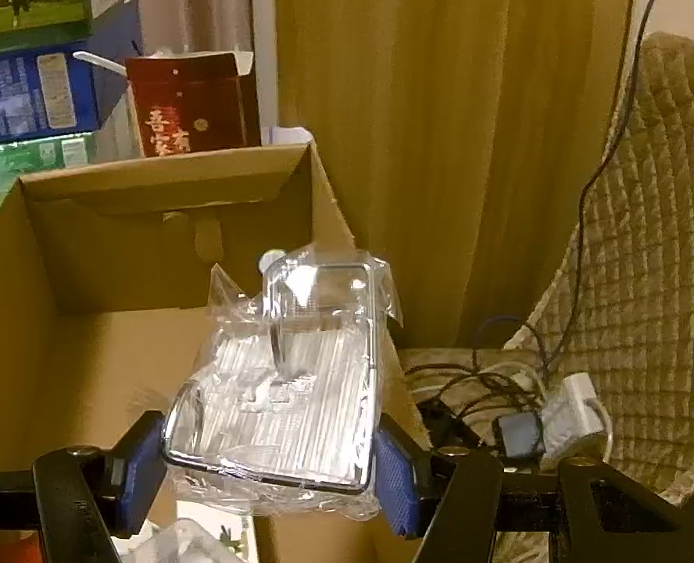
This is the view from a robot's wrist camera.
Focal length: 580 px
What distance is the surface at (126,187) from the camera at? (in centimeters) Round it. Measured from the camera, the surface at (126,187) is 37 centimeters away.
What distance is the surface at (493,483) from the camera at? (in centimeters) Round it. Measured from the camera, the surface at (493,483) is 8 centimeters away.
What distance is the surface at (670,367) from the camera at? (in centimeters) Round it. Measured from the camera, the surface at (670,367) is 59 centimeters away.
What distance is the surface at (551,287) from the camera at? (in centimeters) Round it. Measured from the camera, the surface at (551,287) is 85 centimeters away.
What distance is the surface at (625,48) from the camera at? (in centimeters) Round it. Measured from the camera, the surface at (625,48) is 72 centimeters away.
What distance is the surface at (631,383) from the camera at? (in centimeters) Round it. Measured from the camera, the surface at (631,383) is 66 centimeters away.
